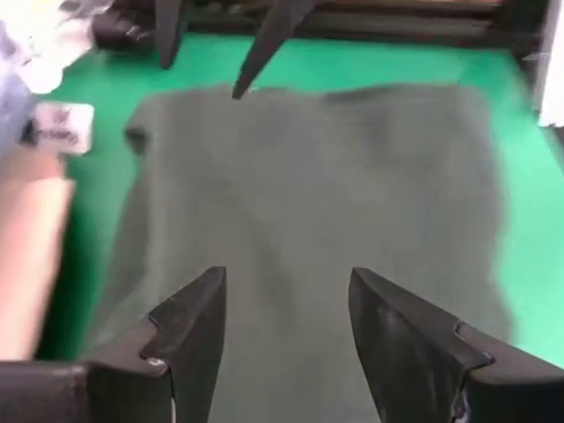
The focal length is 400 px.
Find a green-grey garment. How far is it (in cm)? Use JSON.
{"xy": [301, 186], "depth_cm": 27.3}
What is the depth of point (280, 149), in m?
0.294
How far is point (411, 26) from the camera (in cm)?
39.2
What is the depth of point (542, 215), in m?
0.262
